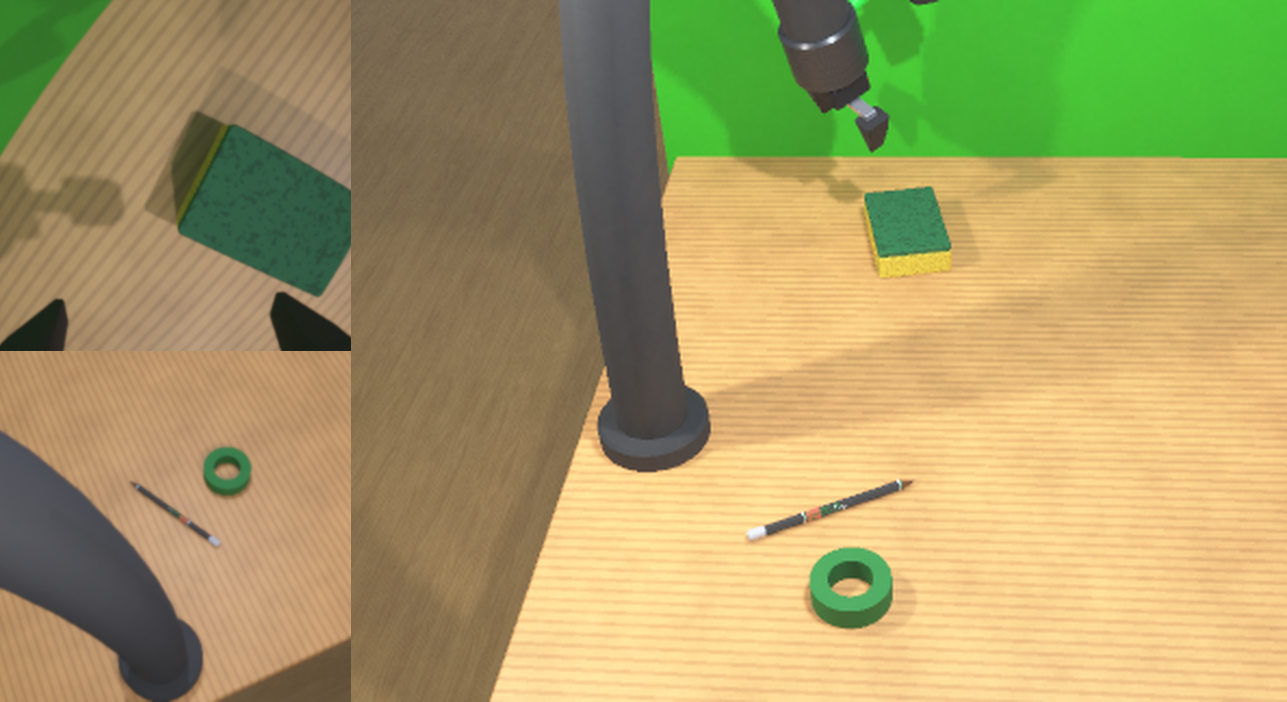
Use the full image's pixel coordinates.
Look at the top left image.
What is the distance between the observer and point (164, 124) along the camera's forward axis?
0.215m

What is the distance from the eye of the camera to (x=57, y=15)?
0.154 m

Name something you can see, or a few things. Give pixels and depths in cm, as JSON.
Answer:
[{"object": "sponge", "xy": [271, 211], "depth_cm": 19.4}]

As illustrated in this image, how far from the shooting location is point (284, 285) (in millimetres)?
232

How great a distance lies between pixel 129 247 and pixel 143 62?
0.118 meters

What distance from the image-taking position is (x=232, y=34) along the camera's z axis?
20.9 cm

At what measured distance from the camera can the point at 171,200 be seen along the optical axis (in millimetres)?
221

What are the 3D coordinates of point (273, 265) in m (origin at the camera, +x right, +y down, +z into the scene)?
(0.058, 0.052, 0.198)

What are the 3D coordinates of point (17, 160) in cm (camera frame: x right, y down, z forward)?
(-10.2, -1.0, 21.4)

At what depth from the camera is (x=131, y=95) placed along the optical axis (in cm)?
21.2

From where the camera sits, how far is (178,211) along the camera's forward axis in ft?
0.729

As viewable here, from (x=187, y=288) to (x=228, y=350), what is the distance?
6.2 centimetres

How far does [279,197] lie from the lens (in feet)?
0.633
